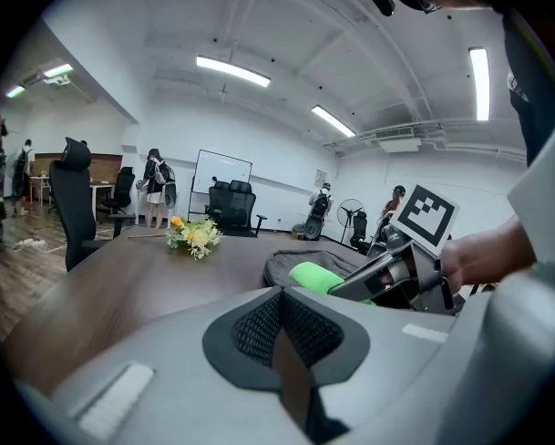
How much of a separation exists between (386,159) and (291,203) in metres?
3.025

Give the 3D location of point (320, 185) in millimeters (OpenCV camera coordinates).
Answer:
(1402, -1213, 4294)

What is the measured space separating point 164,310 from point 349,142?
14.681ft

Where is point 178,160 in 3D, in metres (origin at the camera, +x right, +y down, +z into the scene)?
(-2.192, -1.354, 2.496)

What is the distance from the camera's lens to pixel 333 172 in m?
4.410

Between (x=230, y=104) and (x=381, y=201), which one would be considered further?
(x=381, y=201)

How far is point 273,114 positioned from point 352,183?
9.972ft

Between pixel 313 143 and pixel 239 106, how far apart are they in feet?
7.730

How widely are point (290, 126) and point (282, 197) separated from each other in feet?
6.720

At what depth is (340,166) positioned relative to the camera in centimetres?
434.3

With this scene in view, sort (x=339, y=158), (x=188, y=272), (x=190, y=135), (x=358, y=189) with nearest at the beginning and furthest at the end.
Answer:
(x=188, y=272) → (x=190, y=135) → (x=358, y=189) → (x=339, y=158)

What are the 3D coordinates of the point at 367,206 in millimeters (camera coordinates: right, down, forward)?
(2525, -446, 3418)

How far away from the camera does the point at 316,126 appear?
3.277m

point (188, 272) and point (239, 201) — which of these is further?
point (239, 201)

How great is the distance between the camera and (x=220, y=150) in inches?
111.07

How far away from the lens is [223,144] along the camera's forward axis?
2815mm

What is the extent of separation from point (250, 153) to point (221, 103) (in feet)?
4.710

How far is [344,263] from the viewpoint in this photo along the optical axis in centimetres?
42.7

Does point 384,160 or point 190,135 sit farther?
point 384,160

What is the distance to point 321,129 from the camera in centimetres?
337.6

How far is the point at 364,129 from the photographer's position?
2.881 m

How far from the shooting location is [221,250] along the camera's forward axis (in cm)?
47.4

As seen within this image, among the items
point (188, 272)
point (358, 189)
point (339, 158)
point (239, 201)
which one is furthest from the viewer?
point (339, 158)
